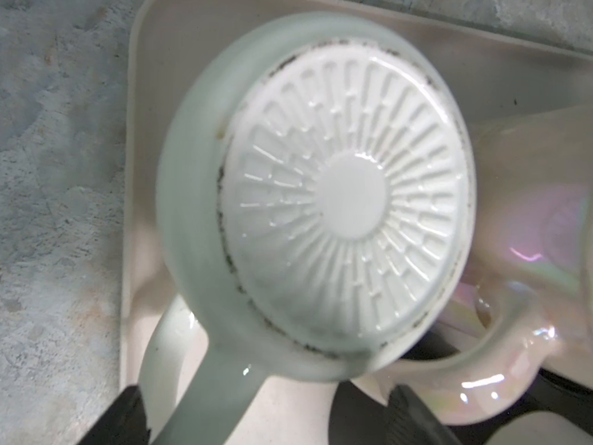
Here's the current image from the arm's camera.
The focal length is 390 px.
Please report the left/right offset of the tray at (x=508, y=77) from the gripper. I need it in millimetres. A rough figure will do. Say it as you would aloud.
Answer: one hundred fifty-one millimetres right
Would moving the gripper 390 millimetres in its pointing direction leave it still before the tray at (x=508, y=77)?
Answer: nope
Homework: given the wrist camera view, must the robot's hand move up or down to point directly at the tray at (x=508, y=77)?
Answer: up
